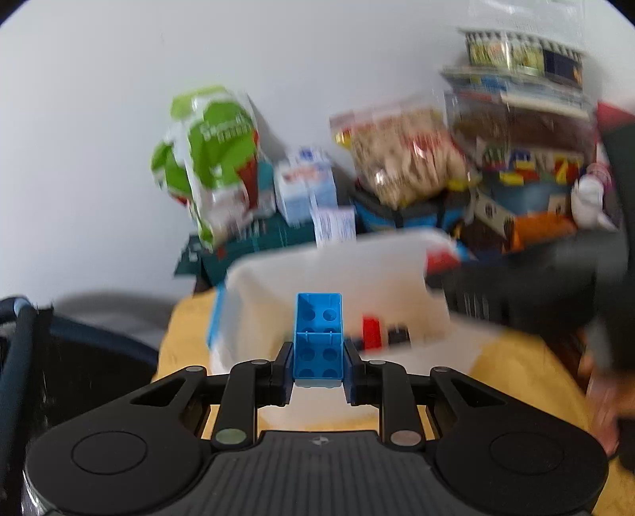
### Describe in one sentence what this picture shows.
A black gripper holds a toy brick in front of a white bin on a yellowish surface, with snack bags and other household items behind it and another black device at the right.

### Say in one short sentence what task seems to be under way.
Toy bricks seem to be getting picked up and sorted into or out of a bin with a gripper.

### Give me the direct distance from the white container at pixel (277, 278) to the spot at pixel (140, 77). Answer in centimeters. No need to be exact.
Estimated: 56 cm.

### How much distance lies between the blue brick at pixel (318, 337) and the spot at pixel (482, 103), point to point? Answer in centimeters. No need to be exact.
Estimated: 61 cm.

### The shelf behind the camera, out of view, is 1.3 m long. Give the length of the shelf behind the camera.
1.3 m

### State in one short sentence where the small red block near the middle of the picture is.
The small red block is in the white bin, next to a black block.

